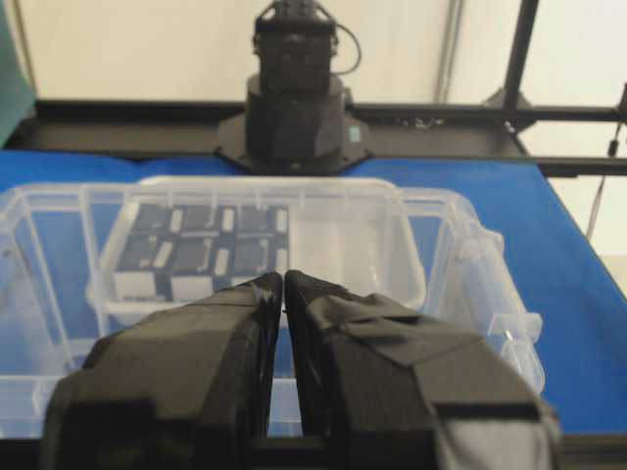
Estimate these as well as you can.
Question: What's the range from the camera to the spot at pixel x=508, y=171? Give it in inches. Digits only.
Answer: 33.4

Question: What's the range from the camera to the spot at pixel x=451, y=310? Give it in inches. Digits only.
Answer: 16.9

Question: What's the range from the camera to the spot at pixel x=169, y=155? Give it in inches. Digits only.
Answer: 34.1

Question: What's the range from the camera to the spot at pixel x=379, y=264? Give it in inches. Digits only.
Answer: 18.9

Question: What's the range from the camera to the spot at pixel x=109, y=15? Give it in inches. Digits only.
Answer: 67.1

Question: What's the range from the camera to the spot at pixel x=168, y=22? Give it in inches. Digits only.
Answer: 67.8

